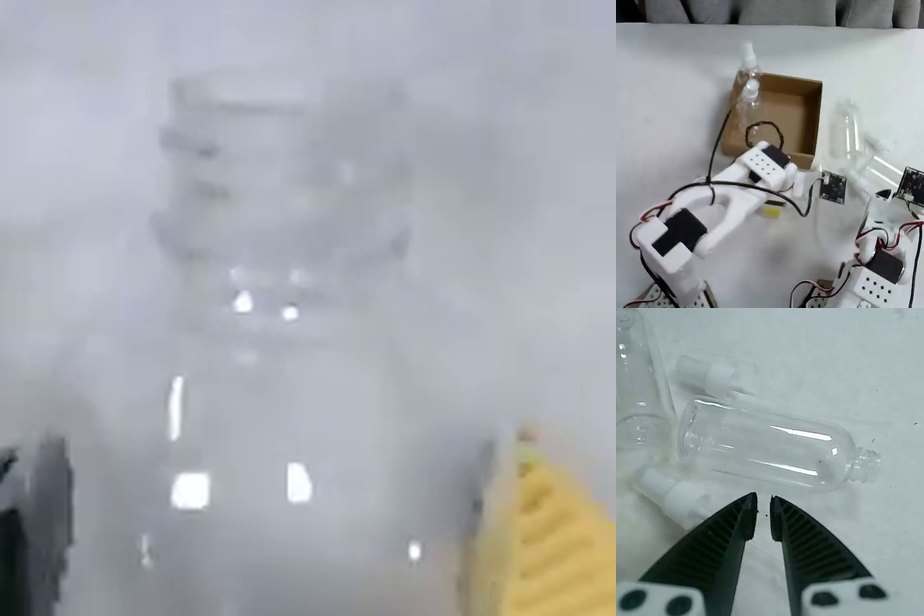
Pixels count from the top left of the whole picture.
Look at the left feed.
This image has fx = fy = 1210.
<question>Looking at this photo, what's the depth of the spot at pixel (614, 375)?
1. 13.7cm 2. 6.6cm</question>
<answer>1</answer>
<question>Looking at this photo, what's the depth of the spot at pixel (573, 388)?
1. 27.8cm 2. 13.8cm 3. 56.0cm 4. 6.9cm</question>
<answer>2</answer>
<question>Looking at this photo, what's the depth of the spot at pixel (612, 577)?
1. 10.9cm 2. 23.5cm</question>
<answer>1</answer>
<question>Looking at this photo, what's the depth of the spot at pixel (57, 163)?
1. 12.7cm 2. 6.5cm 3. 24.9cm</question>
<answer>1</answer>
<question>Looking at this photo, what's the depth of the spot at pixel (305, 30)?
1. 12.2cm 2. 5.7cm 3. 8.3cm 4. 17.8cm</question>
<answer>1</answer>
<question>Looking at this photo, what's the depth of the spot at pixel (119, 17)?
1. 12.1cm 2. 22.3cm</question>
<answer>1</answer>
